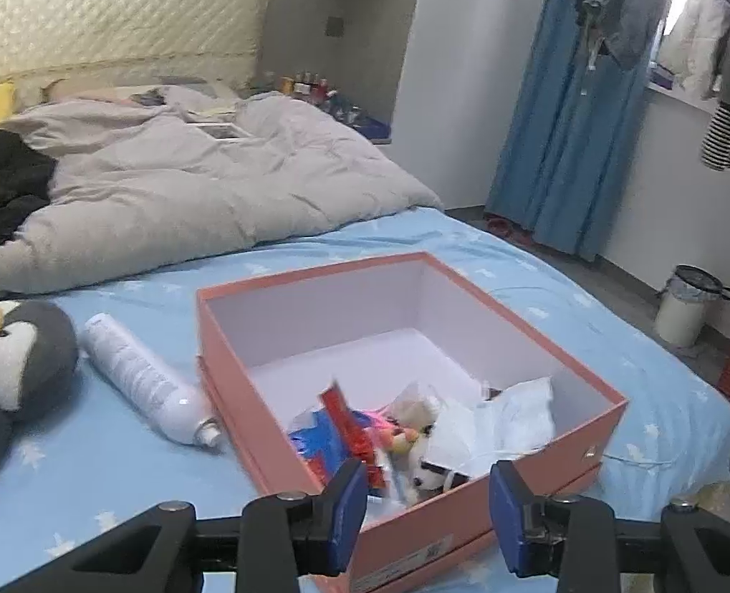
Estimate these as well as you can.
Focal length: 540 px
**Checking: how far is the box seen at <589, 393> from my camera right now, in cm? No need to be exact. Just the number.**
49

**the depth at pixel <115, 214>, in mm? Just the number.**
729

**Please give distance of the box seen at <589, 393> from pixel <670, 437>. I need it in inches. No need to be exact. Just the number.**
8

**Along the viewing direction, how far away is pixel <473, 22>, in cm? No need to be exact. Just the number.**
197

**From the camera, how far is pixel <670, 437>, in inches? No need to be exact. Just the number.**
23

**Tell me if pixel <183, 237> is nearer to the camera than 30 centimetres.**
No

